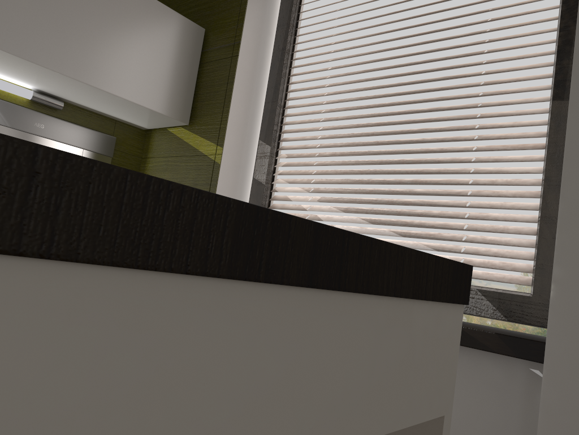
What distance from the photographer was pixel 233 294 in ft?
1.13

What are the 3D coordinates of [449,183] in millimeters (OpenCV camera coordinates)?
(501, -107, 1573)

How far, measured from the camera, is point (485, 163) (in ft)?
37.4

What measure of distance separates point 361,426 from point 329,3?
11598mm

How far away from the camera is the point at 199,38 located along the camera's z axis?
2164 millimetres

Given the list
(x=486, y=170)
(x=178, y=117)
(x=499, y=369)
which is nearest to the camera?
(x=499, y=369)

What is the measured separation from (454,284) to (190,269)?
0.42m

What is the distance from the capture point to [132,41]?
1919 mm

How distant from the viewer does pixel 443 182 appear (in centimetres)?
159

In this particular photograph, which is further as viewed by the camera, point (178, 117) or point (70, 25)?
point (178, 117)

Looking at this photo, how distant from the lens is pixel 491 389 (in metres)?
1.22

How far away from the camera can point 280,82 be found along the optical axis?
2082mm

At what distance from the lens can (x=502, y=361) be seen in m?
1.21

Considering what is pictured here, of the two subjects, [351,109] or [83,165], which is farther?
[351,109]

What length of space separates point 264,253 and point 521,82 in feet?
42.6

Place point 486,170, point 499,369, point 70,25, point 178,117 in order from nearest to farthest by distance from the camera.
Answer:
point 499,369 < point 486,170 < point 70,25 < point 178,117

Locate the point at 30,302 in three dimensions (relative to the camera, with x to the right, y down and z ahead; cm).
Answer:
(-12, 4, 24)

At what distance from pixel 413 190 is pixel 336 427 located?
4.28 feet

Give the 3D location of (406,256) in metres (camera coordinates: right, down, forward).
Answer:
(0.12, 0.04, 0.53)

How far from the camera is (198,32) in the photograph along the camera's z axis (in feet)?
7.08

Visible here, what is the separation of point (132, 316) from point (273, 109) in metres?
1.87

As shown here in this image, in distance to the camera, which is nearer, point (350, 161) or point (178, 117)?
point (350, 161)

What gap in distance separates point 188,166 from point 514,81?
1277mm
